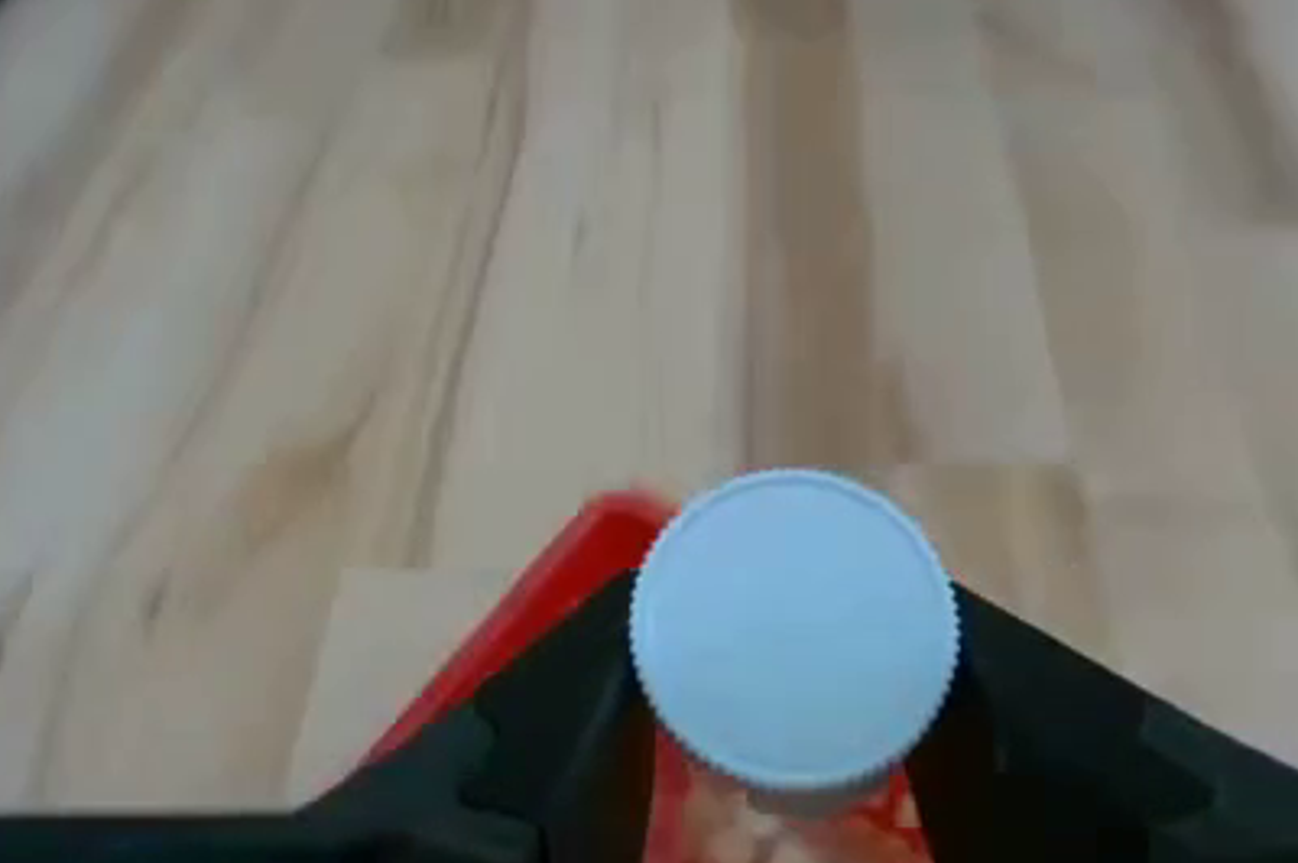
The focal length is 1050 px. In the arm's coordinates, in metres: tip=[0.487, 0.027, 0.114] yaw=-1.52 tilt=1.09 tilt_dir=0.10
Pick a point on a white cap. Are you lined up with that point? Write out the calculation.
White cap: pixel (796, 631)
Where the gripper would land, going straight down: (786, 620)
Gap right in the picture ≈ 0.000 m
Gap up in the picture ≈ -0.015 m
Picture right, in the arm's axes = (cos(yaw), sin(yaw)) = (cos(-1.52), sin(-1.52)) = (0.051, -0.999)
Picture up, in the arm's axes = (-sin(yaw), cos(yaw)) = (0.999, 0.051)
Move = gap right × picture right + gap up × picture up = 0.000 × (0.051, -0.999) + (-0.015) × (0.999, 0.051) = (-0.015, -0.001) m
Target = tip + move = (0.487, 0.027) + (-0.015, -0.001) = (0.472, 0.026) m
Length of the move = √((-0.015)² + (-0.001)²) = 0.015 m
Lined up (within 0.02 m)? 0.015 < 0.02, so yes
